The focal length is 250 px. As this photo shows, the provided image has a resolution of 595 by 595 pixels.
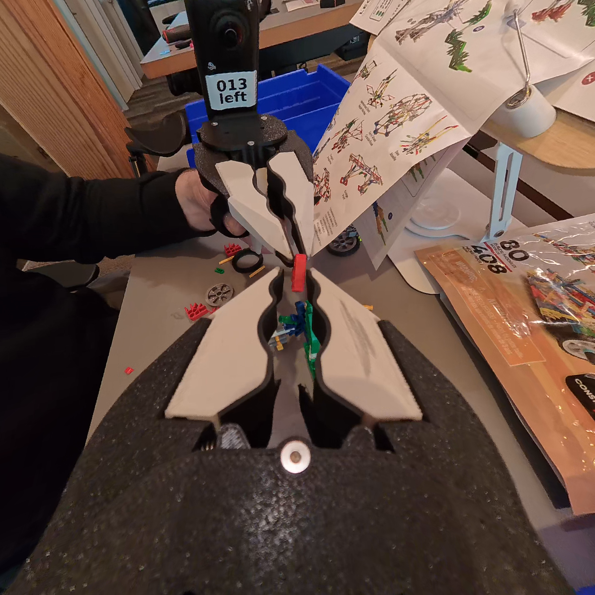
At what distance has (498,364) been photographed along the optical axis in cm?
21.1

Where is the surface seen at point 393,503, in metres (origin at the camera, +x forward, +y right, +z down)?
(0.045, 0.017, 0.037)

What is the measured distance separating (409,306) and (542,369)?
0.117 m

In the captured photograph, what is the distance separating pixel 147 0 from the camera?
3711 mm

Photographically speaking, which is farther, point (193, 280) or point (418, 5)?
point (193, 280)

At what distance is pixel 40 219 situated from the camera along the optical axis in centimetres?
33.4

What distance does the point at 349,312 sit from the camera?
0.325 feet

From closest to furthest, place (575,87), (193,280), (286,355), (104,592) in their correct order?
(104,592) < (575,87) < (286,355) < (193,280)

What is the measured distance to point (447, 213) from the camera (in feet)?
1.090

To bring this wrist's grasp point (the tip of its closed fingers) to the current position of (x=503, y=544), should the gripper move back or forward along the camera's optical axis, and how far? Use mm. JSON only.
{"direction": "back", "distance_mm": 112}

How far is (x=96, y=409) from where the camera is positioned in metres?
0.269

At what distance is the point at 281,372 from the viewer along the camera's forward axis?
0.856 feet

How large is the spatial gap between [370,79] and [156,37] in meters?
5.465

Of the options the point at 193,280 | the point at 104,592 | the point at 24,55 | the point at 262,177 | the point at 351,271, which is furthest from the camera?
the point at 24,55

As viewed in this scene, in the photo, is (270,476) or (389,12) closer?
(270,476)

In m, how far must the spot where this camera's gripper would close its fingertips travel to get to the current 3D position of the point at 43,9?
0.886

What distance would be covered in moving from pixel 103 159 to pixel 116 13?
5.252m

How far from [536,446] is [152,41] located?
5896 mm

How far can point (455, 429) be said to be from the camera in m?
0.060

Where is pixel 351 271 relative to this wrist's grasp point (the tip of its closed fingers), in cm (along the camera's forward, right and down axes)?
(16.9, 6.9, -1.8)

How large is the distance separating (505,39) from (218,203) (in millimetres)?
229

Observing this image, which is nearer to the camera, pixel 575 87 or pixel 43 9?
pixel 575 87

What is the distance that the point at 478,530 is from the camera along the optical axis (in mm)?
42

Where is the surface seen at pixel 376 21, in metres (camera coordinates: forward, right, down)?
(0.296, 0.094, -0.327)

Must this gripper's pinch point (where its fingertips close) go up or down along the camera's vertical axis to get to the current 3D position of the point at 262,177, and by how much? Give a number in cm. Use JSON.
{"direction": "up", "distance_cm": 9.1}

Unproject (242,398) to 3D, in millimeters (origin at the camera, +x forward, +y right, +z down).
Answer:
(67, -15, 27)

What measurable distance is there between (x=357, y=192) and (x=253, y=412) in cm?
19.6
